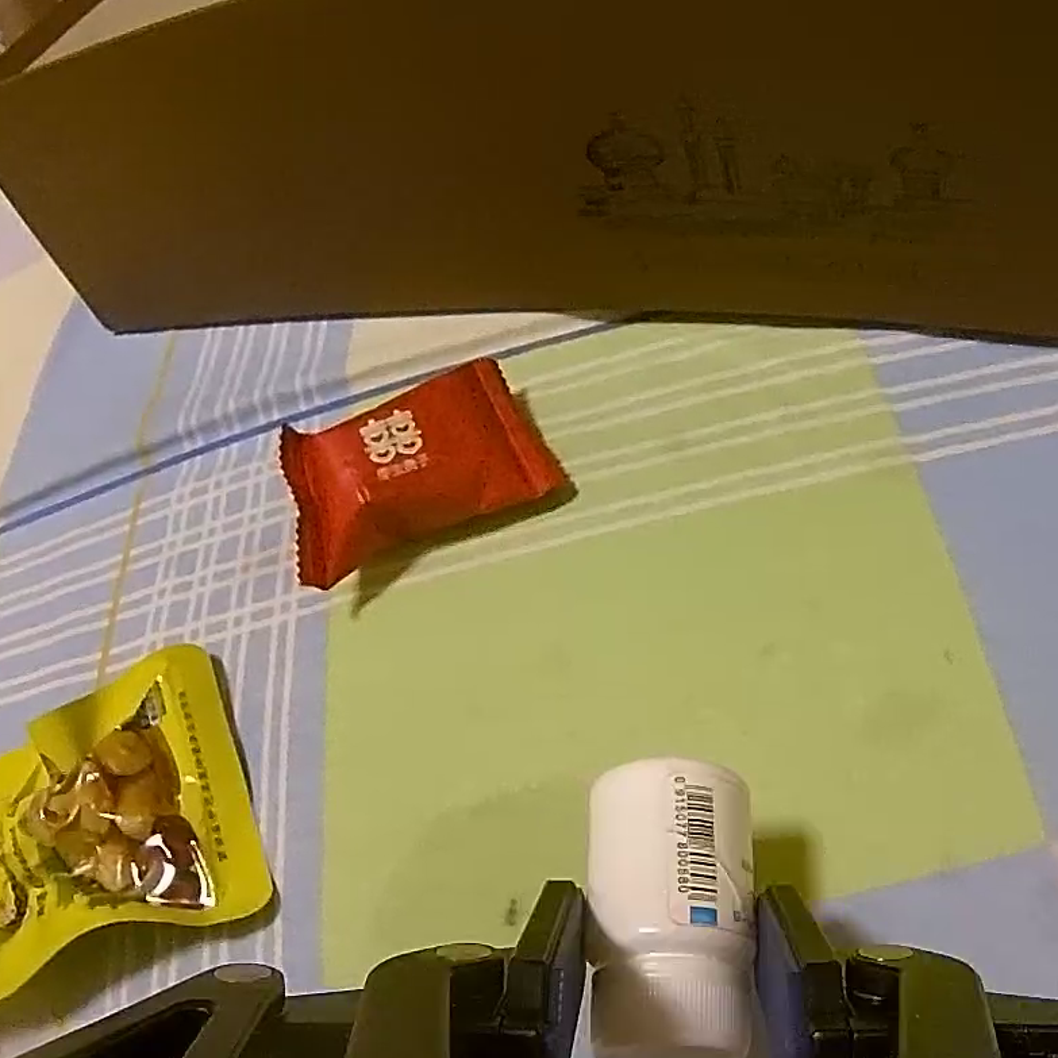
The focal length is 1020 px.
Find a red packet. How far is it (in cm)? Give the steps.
Location: (442, 454)
Endpoints: (297, 511), (526, 416)
Size in pixels = √((526 − 297)² + (511 − 416)²) = 248 px
Physical size ≈ 6.3 cm
Depth = focal length × physical size ÷ size in pixels = 1020 × 6.3 ÷ 248 = 25.9 cm
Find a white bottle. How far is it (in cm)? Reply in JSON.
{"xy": [668, 820], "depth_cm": 14.1}
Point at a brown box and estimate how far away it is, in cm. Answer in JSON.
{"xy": [757, 22], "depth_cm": 18.0}
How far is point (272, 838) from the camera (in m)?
0.217
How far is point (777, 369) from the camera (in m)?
0.256
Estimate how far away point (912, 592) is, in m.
0.216
